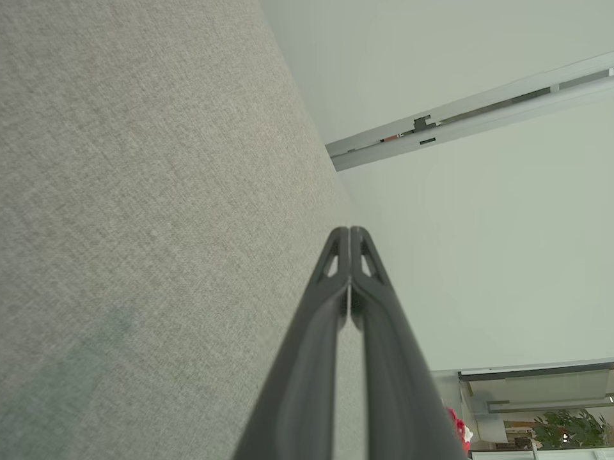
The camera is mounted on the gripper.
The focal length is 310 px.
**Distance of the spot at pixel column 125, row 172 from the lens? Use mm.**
about 152 millimetres

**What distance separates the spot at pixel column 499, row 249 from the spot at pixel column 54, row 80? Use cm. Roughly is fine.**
about 85 centimetres

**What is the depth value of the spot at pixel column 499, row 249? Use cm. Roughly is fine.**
about 73 centimetres

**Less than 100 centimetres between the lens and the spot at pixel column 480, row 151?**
yes

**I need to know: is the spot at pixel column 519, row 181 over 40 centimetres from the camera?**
yes

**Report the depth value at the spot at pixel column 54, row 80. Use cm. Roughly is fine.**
about 13 centimetres

